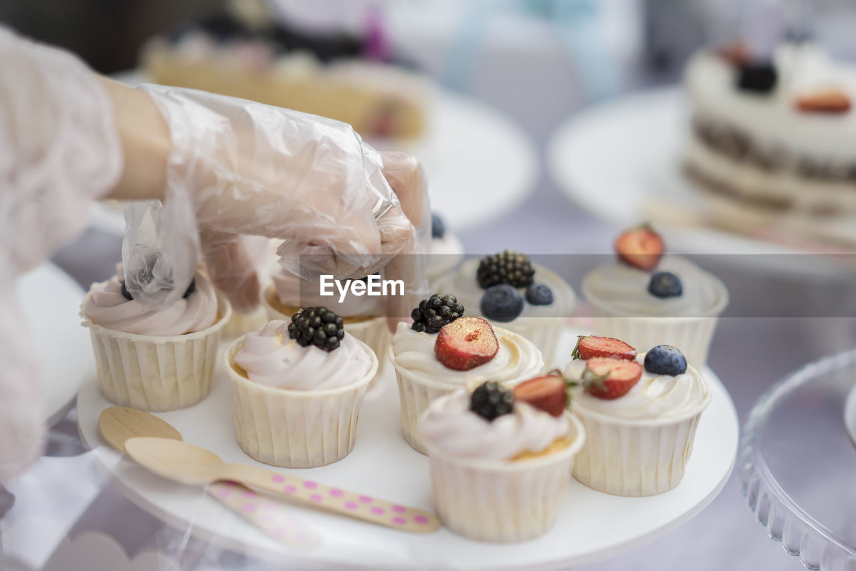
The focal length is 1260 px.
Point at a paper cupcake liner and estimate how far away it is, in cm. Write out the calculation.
Location: (501, 491)
Edge pixels: (435, 505), (568, 479)
Size in the image = √((568 - 435)² + (505 - 479)²) = 136 px
Real size ≈ 5.9 cm
Depth = focal length × real size / size in the image = 1260 × 5.9 / 136 = 54.7 cm
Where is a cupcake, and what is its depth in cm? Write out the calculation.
Location: (501, 457)
Edge pixels: (463, 534), (540, 378)
Size in the image = √((540 - 463)² + (534 - 378)²) = 174 px
Real size ≈ 7.6 cm
Depth = focal length × real size / size in the image = 1260 × 7.6 / 174 = 55.0 cm
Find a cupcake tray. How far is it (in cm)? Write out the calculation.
Location: (411, 487)
Edge pixels: (108, 472), (709, 503)
Size in the image = √((709 - 108)² + (503 - 472)²) = 602 px
Real size ≈ 27.6 cm
Depth = focal length × real size / size in the image = 1260 × 27.6 / 602 = 57.8 cm
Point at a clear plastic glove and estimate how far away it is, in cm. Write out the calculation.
Location: (277, 185)
Edge pixels: (141, 88), (413, 241)
Size in the image = √((413 - 141)² + (241 - 88)²) = 312 px
Real size ≈ 14.8 cm
Depth = focal length × real size / size in the image = 1260 × 14.8 / 312 = 59.8 cm
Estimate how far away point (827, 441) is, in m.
0.696
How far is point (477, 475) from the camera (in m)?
0.546
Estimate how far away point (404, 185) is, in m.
0.642
